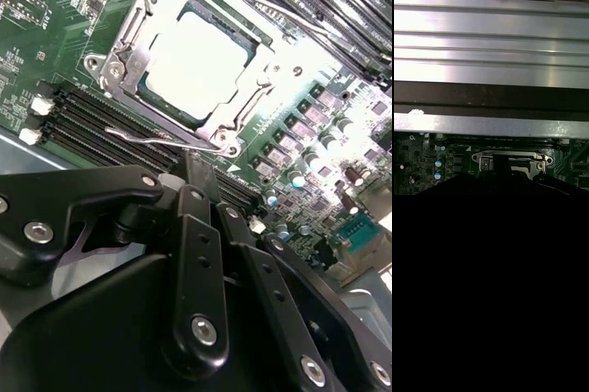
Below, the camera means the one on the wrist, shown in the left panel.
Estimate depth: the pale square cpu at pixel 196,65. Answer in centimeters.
16.5 centimeters.

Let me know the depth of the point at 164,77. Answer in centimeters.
Estimated at 16.8 centimeters.

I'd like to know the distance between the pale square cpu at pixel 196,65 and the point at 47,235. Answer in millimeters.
The distance is about 125 millimeters.

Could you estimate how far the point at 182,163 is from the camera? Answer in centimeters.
Its depth is about 15.5 centimeters.

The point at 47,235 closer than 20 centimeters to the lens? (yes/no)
yes

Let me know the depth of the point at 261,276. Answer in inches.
Estimated at 3.7 inches.

